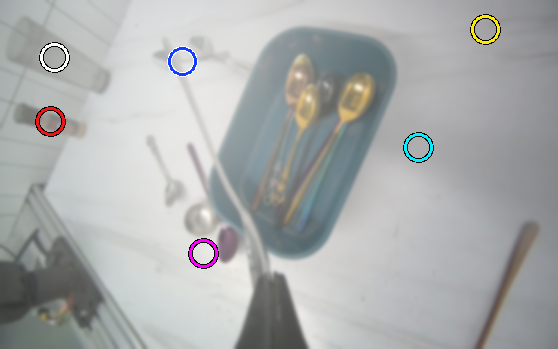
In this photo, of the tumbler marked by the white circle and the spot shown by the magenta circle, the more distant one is the tumbler marked by the white circle.
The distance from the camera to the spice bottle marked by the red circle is 0.429m.
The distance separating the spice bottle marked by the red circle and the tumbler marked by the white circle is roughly 0.128m.
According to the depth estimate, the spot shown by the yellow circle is 0.228m from the camera.
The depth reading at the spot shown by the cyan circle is 0.236m.
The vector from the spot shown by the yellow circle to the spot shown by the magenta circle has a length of 0.467m.
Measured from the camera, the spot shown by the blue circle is 0.398m away.
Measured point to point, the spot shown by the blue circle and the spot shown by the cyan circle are 0.434m apart.
